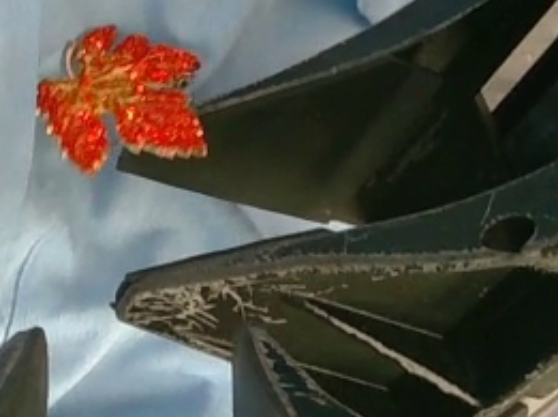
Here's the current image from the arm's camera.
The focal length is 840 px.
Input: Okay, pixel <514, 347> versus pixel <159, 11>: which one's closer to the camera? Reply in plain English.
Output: Should be pixel <514, 347>.
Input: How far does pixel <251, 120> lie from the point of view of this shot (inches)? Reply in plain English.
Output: Close to 8.5 inches.
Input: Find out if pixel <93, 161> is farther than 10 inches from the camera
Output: No
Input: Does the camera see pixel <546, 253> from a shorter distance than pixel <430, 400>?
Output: Yes
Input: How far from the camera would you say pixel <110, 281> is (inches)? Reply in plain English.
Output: It's 9.2 inches away.
